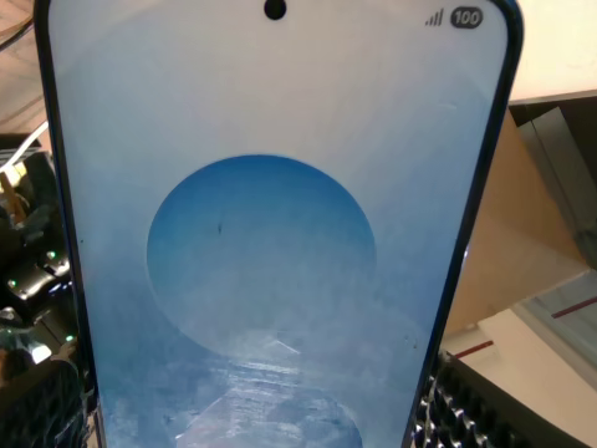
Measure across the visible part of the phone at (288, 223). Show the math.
Real size: about 7.6 cm
Edges: (66, 223), (472, 223)
Size in pixels = 472 - 66 = 406 px
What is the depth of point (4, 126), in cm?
52.0
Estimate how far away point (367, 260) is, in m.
0.078
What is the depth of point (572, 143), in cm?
86.7
